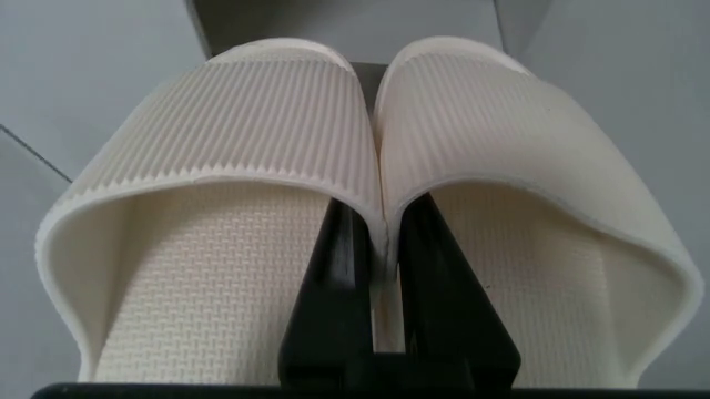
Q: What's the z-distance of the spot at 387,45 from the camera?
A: 36.3 cm
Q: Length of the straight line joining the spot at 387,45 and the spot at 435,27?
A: 5.8 cm
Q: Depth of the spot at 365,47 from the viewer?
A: 36.4 cm
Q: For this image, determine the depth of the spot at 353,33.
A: 36.3 cm
